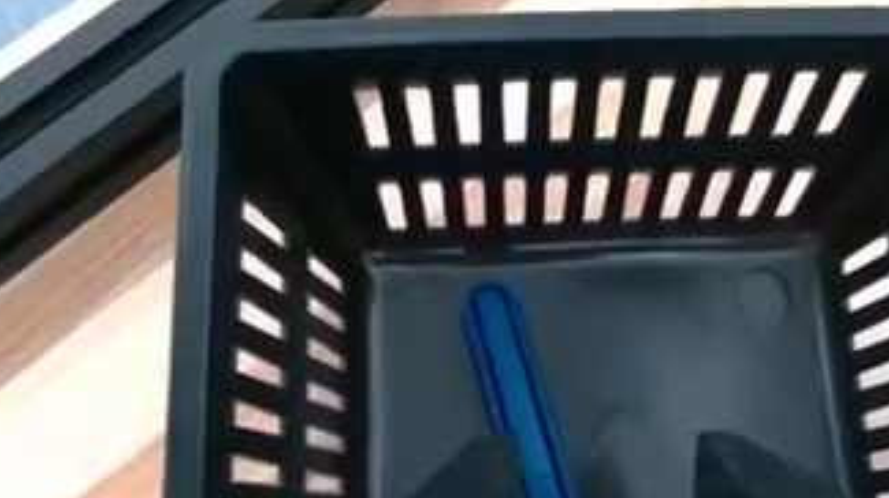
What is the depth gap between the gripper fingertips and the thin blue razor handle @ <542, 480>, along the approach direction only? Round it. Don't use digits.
Three centimetres.
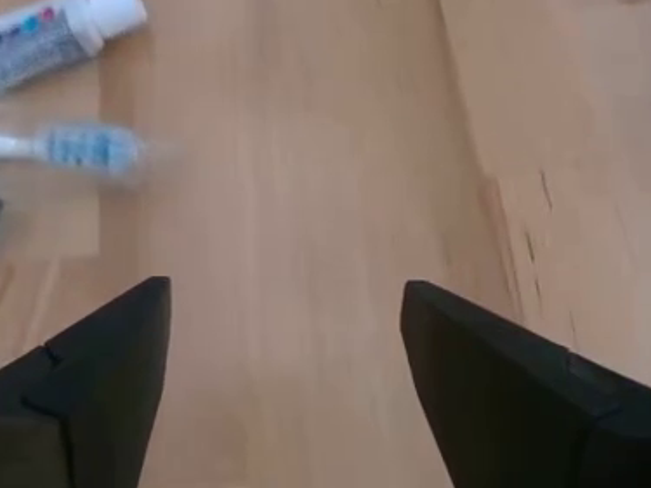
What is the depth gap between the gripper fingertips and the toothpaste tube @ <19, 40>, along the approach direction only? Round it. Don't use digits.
Thirteen centimetres.
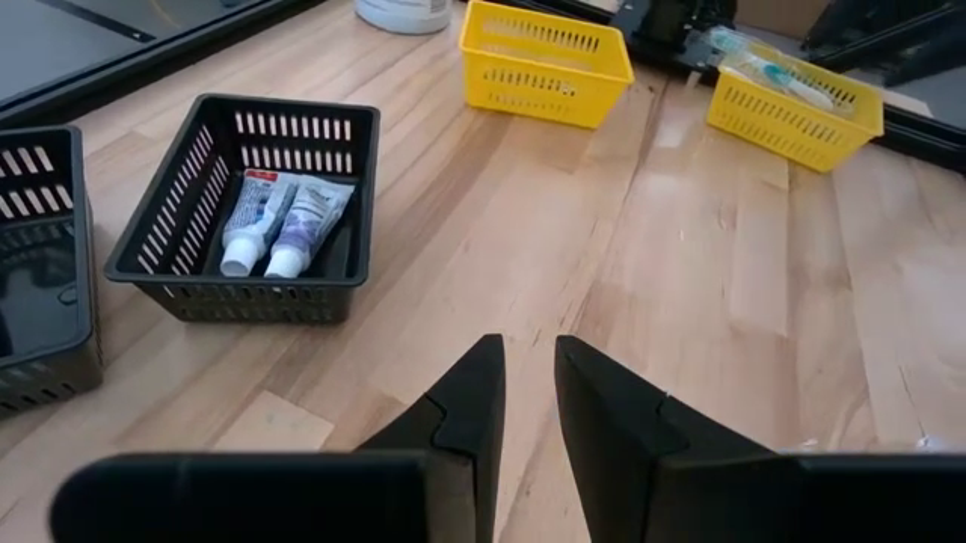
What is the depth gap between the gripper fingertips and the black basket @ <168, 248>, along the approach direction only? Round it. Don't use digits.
Fourteen centimetres.
